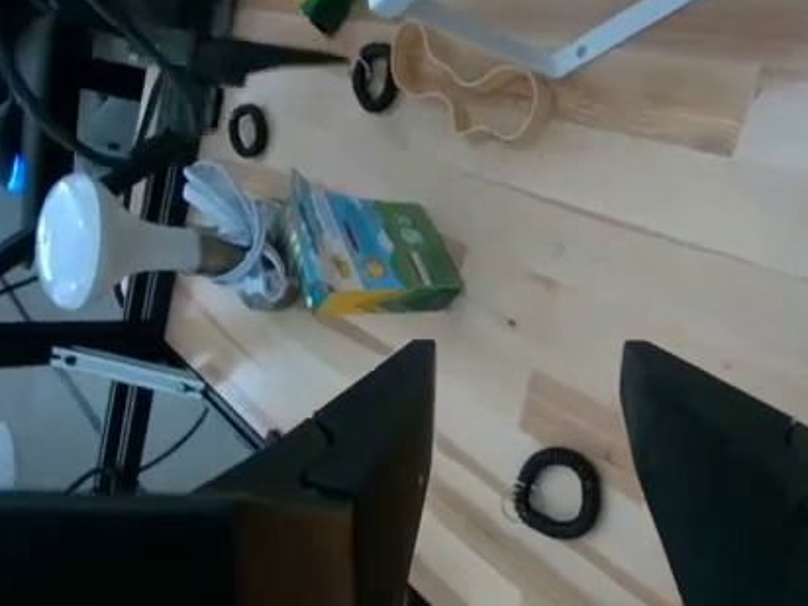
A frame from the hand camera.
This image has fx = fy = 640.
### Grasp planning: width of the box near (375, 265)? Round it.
Approximately 0.11 meters.

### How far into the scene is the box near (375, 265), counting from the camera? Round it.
Its depth is about 0.37 meters.

